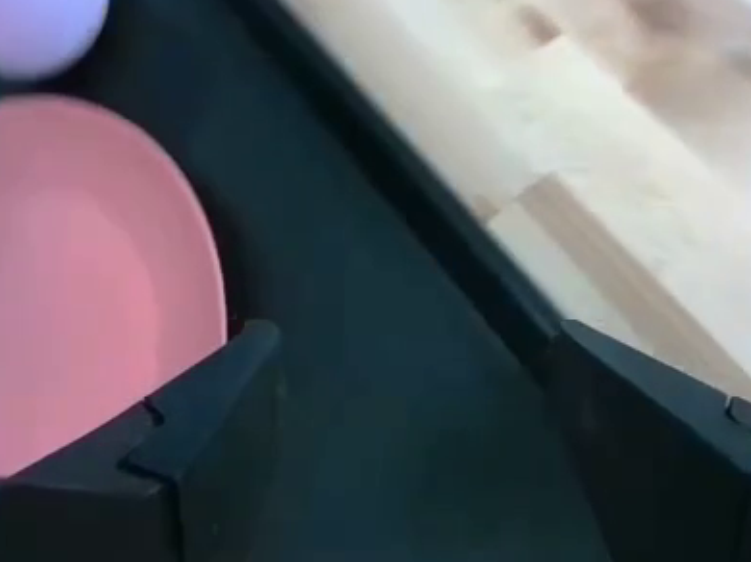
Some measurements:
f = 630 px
does the gripper need to shift left to line up with the pink plate at column 4, row 301
Write 1 for yes and 0 for no.
Answer: 1
The pink plate at column 4, row 301 — how far ahead of the fingertips along the approach axis?
Answer: 177 mm
